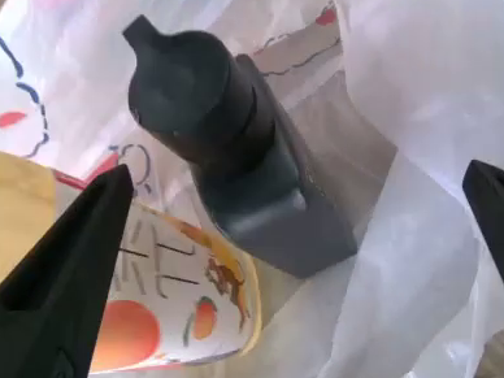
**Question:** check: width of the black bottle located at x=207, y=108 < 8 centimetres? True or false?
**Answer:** True

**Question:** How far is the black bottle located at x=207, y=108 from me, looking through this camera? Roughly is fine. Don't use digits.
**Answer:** Ten centimetres

